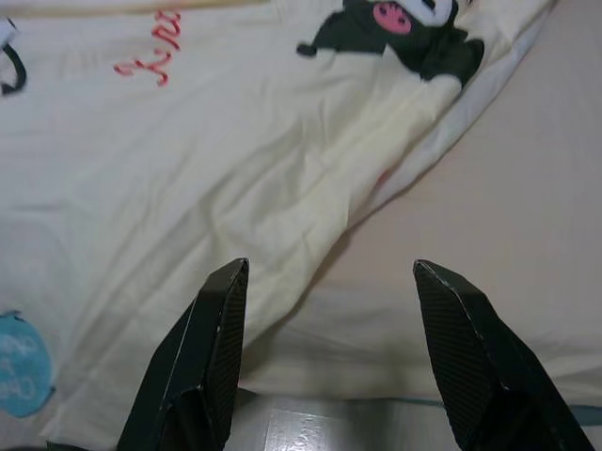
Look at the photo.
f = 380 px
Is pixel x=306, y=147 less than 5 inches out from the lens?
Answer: no
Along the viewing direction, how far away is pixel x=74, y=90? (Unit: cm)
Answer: approximately 28.7 centimetres
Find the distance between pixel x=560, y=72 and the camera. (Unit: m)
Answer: approximately 0.371 metres
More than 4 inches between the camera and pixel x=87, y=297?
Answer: yes
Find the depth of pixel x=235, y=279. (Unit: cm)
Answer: approximately 9.9 centimetres
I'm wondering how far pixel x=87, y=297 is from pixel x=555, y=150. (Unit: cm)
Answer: approximately 35.6 centimetres
